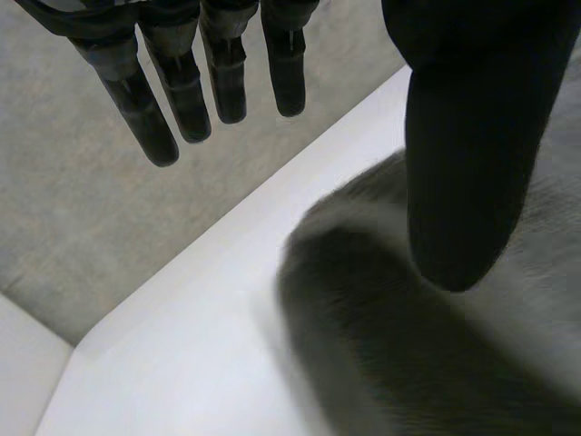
Q1. At what distance from the camera does point column 8, row 234 appear? Tell me briefly.
A1. I'd say 53.9 cm.

Q2. how far is point column 213, row 122 from point column 8, row 234 in real life
Tell me briefly.
A2. Around 35.9 cm.

Q3. closer one? point column 182, row 266 / point column 162, row 385
Tell me briefly.
A3. The nearer one is point column 162, row 385.

Q4. If I'm looking through this camera, how far away is point column 213, row 122? Tell me briefly.
A4. Maybe 59.4 cm.

Q5. Tell me the distance from the camera to point column 67, row 169. Tell me briefly.
A5. Looks like 54.4 cm.

Q6. If I'm looking through this camera, how far away is point column 192, row 404? Tell me briefly.
A6. Looks like 25.5 cm.

Q7. What's the range from the camera to point column 75, row 272? Tell me briefly.
A7. I'd say 58.0 cm.

Q8. Tell me how far it is between point column 162, row 385 and point column 192, row 404. Tell me briefly.
A8. Close to 6.2 cm.

